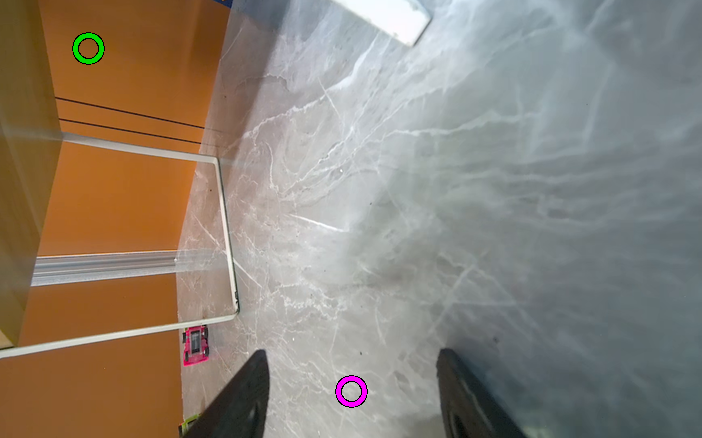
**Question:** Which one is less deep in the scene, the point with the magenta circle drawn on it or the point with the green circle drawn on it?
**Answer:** The point with the magenta circle drawn on it

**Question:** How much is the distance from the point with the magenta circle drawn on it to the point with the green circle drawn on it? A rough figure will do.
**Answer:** 50 centimeters

